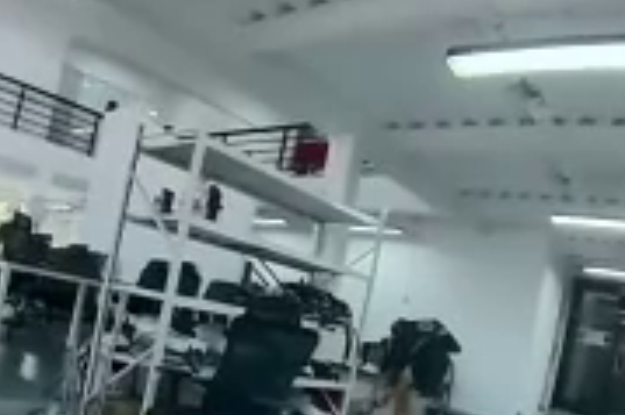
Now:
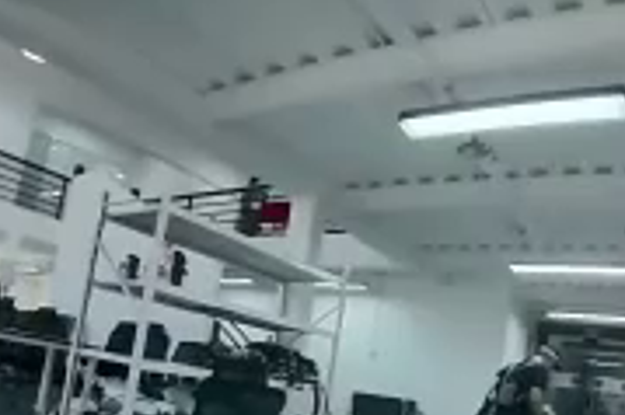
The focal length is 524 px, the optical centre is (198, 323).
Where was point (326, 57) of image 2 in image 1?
out of view
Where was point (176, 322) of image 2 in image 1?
[209, 260]
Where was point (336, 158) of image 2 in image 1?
[378, 95]
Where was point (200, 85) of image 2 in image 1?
[239, 16]
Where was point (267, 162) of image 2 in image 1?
[306, 98]
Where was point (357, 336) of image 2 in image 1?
[392, 281]
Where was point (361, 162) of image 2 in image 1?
[403, 100]
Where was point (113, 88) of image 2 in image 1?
[148, 18]
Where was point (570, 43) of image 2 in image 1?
out of view
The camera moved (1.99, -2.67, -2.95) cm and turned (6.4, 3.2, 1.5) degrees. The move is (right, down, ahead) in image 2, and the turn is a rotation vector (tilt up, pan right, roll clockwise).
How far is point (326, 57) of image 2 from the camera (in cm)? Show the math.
Same point in image 1: out of view, so can't triangulate
Depth: about 274.9 cm
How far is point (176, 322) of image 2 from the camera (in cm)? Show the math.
Same point in image 1: (209, 260)
Lens distortion: small
Corrected for the turn = (209, 260) rotated by (-6.4, -3.2, -1.5) degrees = (179, 319)
Disparity in x = 179 - 176 = 3 px, too small to triangulate
Depth: about 666.0 cm
